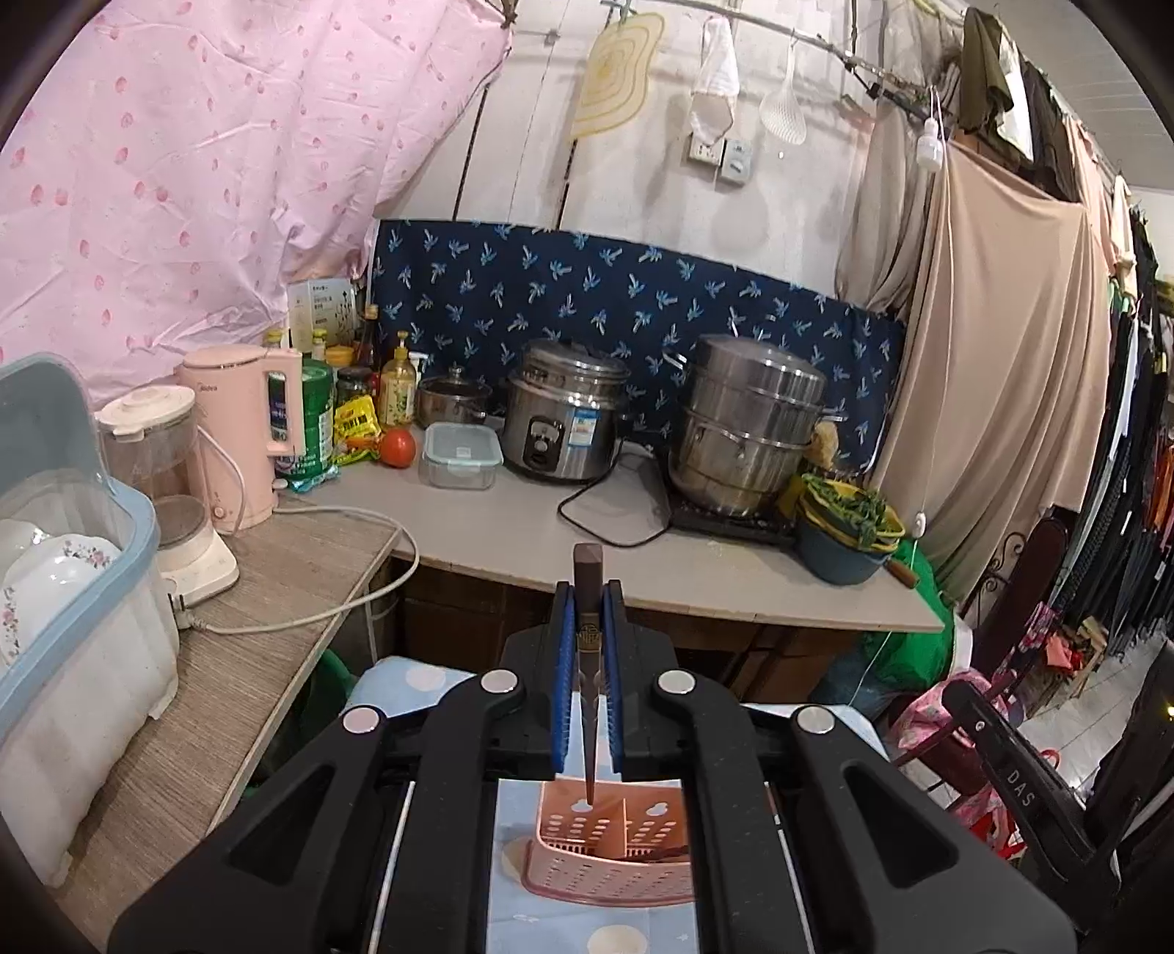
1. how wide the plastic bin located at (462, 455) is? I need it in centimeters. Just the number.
15.1
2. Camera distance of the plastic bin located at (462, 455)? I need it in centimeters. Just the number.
81.2
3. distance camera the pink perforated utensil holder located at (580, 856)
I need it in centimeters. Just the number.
20.6
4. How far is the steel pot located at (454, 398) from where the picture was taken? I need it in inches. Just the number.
39.1
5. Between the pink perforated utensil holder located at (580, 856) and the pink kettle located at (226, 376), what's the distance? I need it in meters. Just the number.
0.620
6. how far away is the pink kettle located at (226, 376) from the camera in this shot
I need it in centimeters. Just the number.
42.5
